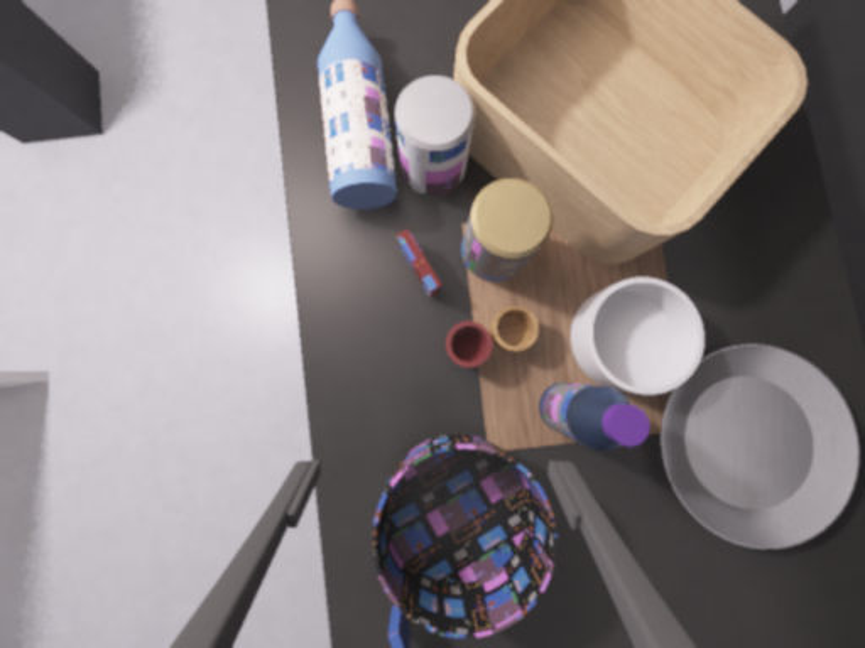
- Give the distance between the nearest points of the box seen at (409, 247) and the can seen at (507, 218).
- 0.039 meters
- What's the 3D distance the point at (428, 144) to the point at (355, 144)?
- 0.086 meters
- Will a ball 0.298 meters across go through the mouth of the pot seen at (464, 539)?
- no
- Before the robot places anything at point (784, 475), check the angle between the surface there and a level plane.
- 0°
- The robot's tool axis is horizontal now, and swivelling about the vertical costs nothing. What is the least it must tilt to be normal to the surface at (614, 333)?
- 90°
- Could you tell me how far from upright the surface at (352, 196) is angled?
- 0°
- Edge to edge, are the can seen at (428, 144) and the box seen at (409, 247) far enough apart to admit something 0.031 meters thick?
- yes
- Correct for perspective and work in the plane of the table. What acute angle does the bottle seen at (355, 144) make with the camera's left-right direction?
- 83°
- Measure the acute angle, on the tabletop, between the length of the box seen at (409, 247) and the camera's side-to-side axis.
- 59°
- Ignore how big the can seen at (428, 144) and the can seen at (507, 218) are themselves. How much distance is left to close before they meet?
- 0.049 meters
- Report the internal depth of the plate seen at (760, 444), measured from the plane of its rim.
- 0.015 meters
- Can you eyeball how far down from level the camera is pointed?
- 84°
